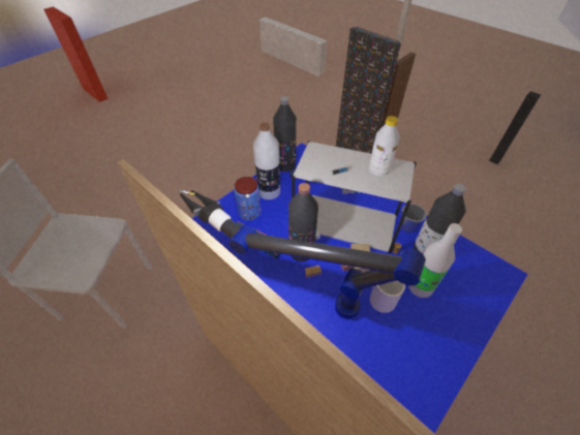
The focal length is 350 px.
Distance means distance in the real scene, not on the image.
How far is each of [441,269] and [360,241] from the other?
1.034ft

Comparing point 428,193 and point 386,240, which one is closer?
point 386,240

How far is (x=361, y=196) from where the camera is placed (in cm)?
134.7

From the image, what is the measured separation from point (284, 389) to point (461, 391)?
110.5 centimetres

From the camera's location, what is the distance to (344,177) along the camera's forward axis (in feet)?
3.43

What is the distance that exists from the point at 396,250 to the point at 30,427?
187.2 cm

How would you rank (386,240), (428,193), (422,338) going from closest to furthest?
(422,338) < (386,240) < (428,193)

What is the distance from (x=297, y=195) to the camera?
970mm

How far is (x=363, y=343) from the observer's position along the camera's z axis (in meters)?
0.98

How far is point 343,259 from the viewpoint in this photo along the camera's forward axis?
0.82 m

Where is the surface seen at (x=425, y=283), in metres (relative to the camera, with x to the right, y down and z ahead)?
(0.397, 0.193, 1.016)

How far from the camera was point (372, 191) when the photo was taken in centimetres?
100.7

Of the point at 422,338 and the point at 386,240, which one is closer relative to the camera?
the point at 422,338

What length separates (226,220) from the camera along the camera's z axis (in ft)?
3.14

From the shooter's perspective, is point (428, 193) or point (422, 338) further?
point (428, 193)

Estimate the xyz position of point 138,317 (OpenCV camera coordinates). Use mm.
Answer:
(-869, 574, 1972)

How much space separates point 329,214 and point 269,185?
24.7 cm

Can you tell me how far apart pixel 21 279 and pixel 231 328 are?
114.9cm

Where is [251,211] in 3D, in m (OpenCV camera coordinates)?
(-0.135, -0.022, 1.228)

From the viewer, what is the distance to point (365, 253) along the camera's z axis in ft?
2.64

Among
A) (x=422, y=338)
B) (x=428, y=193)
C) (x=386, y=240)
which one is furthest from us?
(x=428, y=193)

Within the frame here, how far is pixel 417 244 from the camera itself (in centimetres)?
114.3

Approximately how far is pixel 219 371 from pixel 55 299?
1.11 meters
